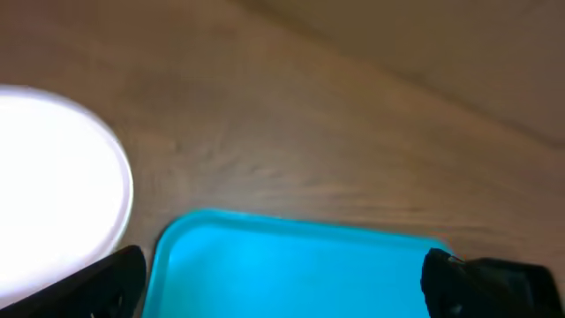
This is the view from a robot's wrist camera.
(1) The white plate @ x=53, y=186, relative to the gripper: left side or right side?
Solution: left
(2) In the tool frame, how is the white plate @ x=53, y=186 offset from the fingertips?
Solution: 21.4 centimetres to the left, 6.6 centimetres down, 15.4 centimetres forward
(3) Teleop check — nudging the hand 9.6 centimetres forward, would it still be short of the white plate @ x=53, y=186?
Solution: yes
